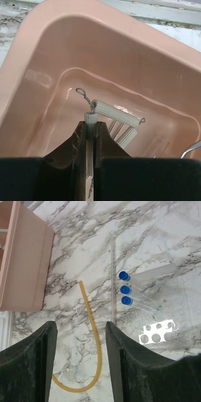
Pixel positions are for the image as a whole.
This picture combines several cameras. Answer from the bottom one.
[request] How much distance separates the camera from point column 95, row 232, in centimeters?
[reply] 44.0 centimeters
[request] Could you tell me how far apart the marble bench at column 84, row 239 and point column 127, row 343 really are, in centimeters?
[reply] 40.8 centimeters
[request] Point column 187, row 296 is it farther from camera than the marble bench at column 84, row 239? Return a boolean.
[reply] False
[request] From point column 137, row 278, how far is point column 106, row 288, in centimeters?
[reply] 7.1 centimeters
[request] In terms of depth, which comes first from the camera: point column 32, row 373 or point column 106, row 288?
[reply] Point column 32, row 373
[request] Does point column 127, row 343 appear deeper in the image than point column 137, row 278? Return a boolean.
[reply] False
